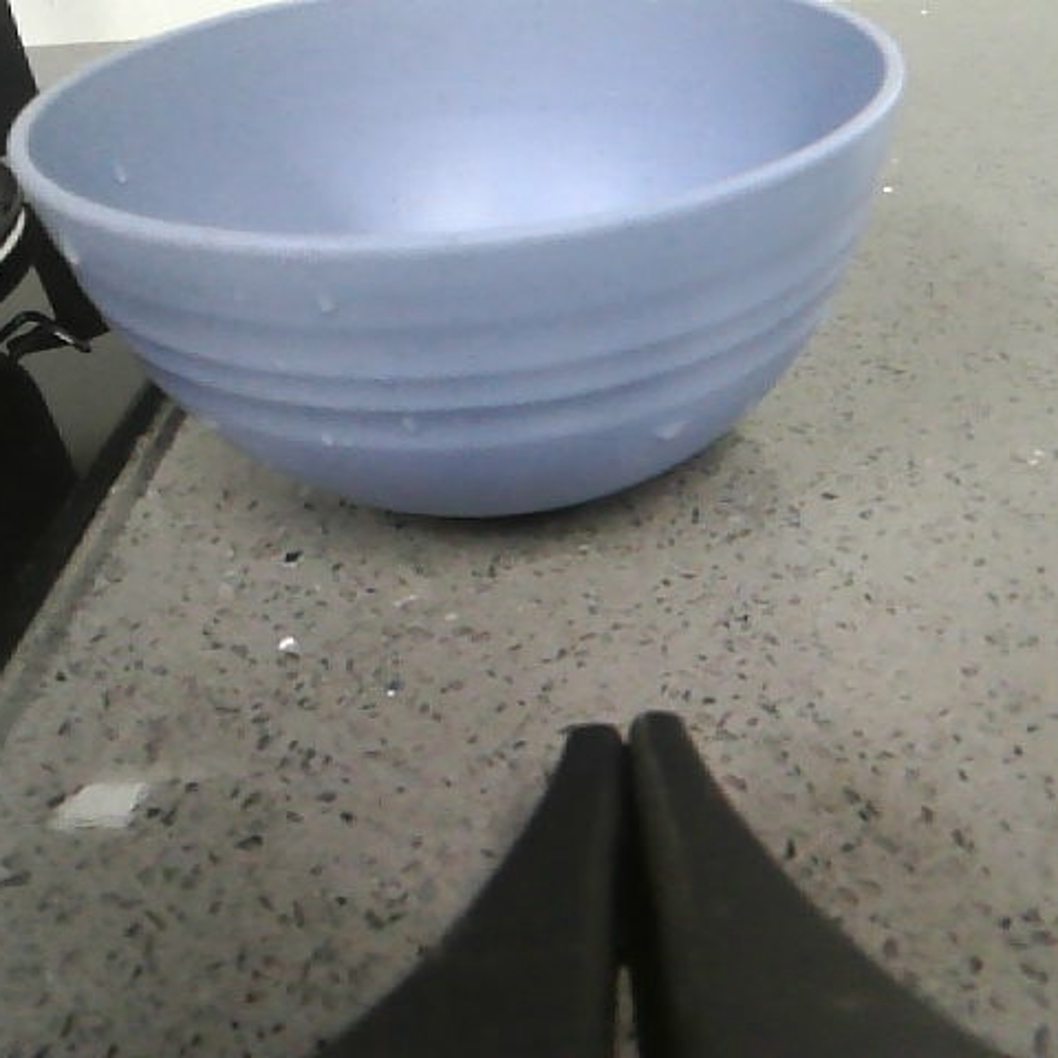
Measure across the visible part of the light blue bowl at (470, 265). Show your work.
True size ~ 11.5 cm
Edges: (69, 258), (845, 258)
Apparent size = 845 - 69 = 776 px
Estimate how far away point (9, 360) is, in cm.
25.6
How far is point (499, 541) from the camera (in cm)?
20.4
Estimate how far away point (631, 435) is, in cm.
16.3
